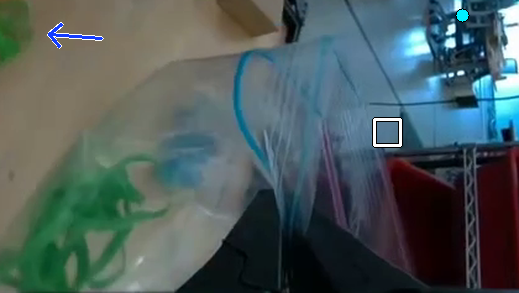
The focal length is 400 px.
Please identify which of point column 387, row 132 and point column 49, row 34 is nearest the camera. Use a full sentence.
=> Comparing point column 387, row 132 and point column 49, row 34, the smaller distance from the camera belongs to point column 49, row 34.
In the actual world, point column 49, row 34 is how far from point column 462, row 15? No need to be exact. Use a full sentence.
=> The direct distance between point column 49, row 34 and point column 462, row 15 works out to 232 inches.
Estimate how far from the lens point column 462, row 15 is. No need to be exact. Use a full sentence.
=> Point column 462, row 15 has a depth from the camera of 208 inches.
